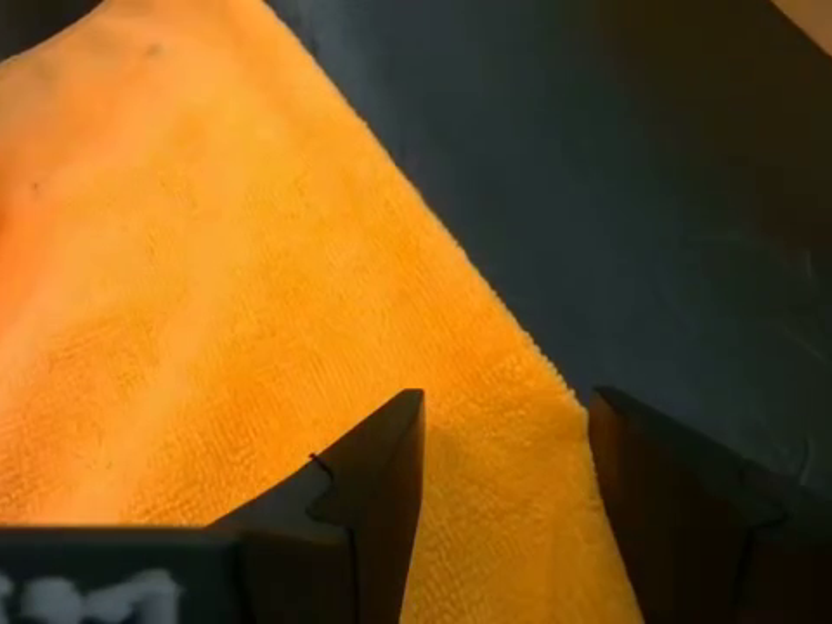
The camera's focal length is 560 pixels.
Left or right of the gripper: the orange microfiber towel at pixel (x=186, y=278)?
Left.
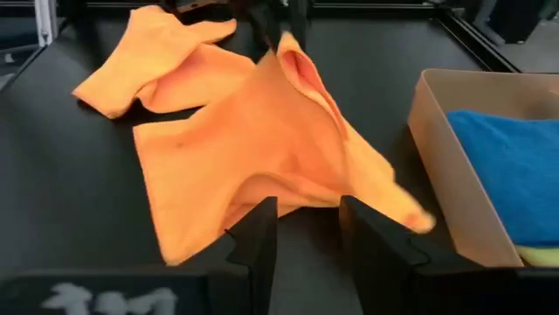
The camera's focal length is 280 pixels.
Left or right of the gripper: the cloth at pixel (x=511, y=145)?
Right.
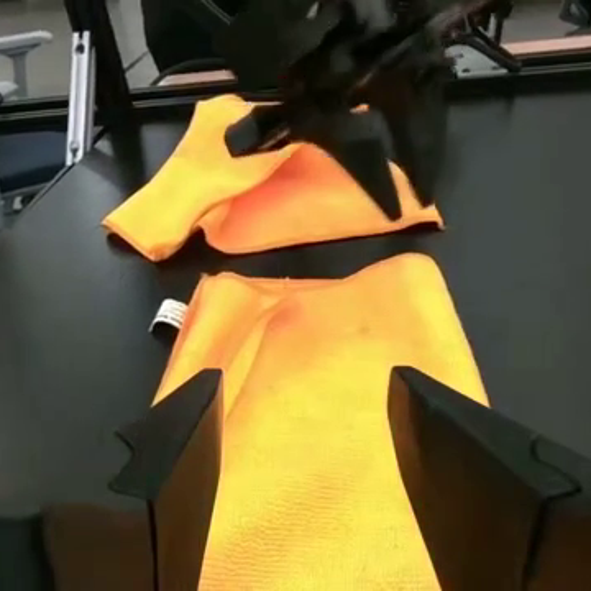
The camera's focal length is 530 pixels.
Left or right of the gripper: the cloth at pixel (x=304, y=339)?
Right.
